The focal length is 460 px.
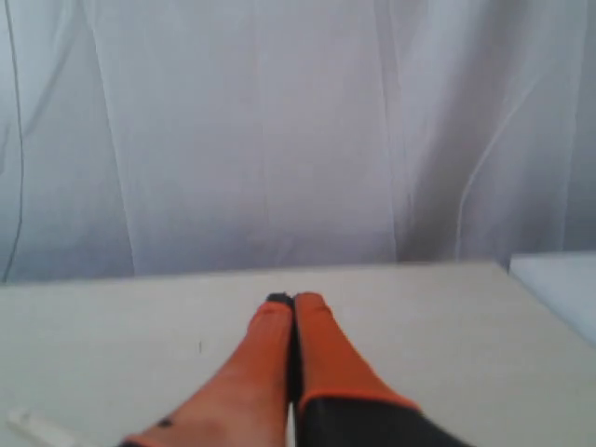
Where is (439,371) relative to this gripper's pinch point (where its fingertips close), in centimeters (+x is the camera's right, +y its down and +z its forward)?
(14.9, 14.2, 36.1)

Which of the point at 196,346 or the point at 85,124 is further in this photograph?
the point at 85,124

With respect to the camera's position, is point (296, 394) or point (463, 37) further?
point (463, 37)

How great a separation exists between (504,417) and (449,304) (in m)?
0.198

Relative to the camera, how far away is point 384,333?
0.548 m

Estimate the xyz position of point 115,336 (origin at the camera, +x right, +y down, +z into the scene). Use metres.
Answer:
(-0.219, 0.159, 0.558)

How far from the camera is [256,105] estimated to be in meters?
0.716

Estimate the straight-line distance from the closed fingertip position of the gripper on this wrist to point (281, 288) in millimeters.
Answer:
546

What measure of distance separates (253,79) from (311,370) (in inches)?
25.95

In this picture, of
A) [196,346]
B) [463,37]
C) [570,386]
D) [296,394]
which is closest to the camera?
[296,394]

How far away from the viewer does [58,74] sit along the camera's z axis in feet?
2.267

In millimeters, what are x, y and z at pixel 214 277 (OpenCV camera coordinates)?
(-124, 111, 696)

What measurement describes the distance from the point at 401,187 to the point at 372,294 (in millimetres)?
224

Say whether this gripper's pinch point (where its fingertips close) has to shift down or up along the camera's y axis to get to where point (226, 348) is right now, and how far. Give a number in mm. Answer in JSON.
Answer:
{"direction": "down", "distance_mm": 133}

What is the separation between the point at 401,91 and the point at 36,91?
556mm

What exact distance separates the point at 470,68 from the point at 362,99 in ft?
0.545

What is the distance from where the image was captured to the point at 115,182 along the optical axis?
760 mm

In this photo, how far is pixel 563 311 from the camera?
0.590 m

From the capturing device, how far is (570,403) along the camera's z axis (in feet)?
1.413

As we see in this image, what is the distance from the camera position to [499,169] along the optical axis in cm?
76.6

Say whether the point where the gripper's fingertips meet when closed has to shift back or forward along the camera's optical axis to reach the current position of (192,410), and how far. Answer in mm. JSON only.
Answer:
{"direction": "back", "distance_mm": 53}

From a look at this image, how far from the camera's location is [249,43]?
676 millimetres

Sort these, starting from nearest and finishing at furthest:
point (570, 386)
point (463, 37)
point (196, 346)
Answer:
point (570, 386) → point (196, 346) → point (463, 37)

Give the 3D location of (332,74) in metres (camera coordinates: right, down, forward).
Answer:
(0.055, -0.197, 0.699)

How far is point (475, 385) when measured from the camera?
46.0 cm

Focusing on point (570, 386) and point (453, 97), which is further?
point (453, 97)

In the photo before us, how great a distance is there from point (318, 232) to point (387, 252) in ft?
0.433
